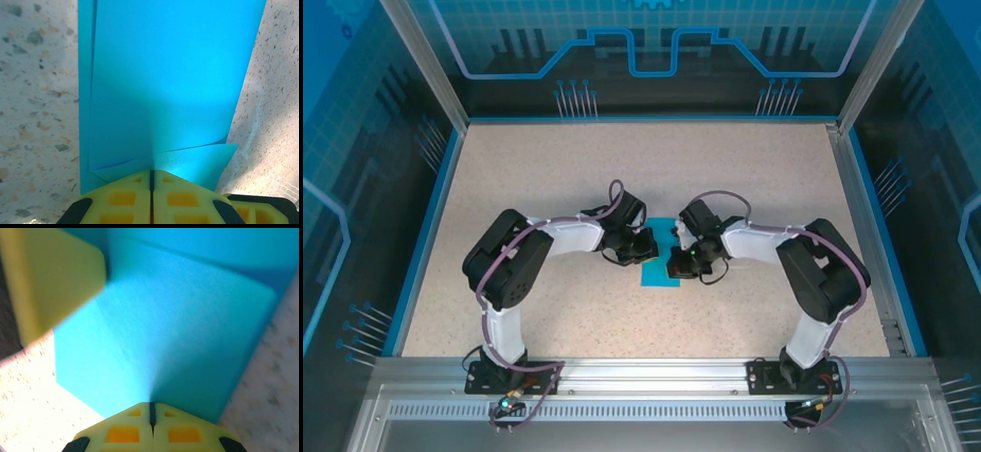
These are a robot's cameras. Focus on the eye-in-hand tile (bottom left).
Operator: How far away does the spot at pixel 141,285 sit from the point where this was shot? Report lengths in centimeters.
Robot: It's 7.4 centimeters away.
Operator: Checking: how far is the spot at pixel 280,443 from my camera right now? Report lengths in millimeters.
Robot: 68 millimeters, roughly.
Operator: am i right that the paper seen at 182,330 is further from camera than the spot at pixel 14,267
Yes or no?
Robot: yes
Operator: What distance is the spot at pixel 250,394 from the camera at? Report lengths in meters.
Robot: That's 0.068 meters.
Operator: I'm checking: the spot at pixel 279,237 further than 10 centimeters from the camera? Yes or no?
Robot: no
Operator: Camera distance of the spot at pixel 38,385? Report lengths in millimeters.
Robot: Somewhere near 149 millimeters.
